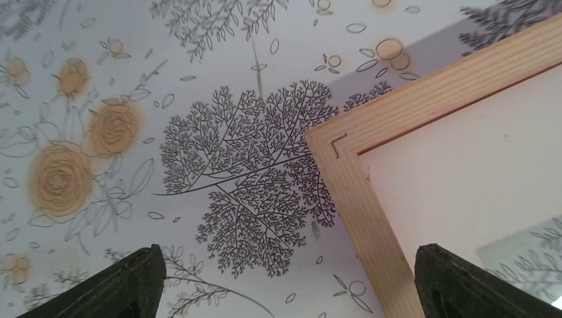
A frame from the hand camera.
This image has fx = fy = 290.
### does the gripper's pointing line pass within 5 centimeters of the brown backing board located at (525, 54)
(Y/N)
N

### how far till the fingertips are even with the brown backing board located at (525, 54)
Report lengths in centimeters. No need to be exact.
4

